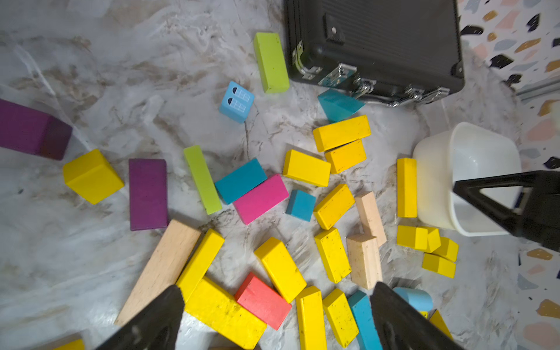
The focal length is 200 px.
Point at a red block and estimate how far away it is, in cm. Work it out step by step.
Location: (257, 298)
Endpoints: (241, 285), (285, 317)
Size in the image = sqrt((285 - 241)^2 + (317 - 285)^2) = 54 px
Physical size: about 6.2 cm
Depth = focal length * physical size / size in the image = 200 * 6.2 / 54 = 23.0 cm
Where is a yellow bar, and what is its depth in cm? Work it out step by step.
Location: (329, 210)
Endpoints: (318, 222), (349, 190)
Size in the image = sqrt((349 - 318)^2 + (222 - 190)^2) = 45 px
Physical size: about 6.1 cm
Depth = focal length * physical size / size in the image = 200 * 6.1 / 45 = 27.1 cm
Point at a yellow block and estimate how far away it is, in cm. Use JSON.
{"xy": [92, 178], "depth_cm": 15.9}
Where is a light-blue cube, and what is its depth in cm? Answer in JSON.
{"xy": [236, 102], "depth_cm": 20.6}
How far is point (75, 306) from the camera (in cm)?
16.2
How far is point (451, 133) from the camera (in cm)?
29.0
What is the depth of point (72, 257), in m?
0.163
